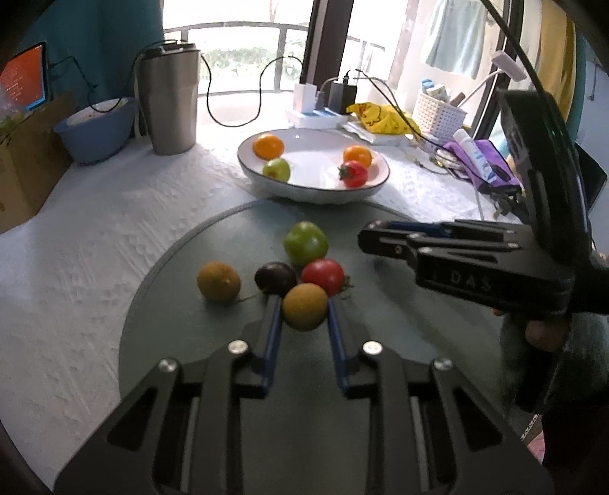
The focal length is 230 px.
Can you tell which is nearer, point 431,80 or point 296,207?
point 296,207

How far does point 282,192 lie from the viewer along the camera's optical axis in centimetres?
20.4

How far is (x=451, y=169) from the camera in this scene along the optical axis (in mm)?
362

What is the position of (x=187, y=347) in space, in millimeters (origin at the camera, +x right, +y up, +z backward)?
(-69, -61, -118)

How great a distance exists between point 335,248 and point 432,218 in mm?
146

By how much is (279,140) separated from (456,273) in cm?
25.2

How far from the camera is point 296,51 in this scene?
1.410m

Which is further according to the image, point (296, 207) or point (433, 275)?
point (296, 207)

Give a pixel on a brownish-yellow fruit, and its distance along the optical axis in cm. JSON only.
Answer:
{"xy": [304, 305], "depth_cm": 11.0}

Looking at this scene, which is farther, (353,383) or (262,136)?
(262,136)

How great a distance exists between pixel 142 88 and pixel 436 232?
36.4 centimetres

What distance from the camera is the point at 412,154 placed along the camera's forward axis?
37.9 centimetres

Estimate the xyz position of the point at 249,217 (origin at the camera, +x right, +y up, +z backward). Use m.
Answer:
(-0.048, 0.025, -0.205)

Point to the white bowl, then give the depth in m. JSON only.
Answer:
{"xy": [265, 181], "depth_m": 0.200}

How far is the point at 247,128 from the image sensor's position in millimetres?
365

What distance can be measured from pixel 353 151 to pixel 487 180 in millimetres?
300

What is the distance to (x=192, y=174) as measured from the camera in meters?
0.247

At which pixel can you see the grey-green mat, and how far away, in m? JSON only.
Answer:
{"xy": [167, 342], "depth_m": 0.117}

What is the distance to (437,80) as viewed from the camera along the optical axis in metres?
1.221

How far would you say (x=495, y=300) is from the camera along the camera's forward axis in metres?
0.069
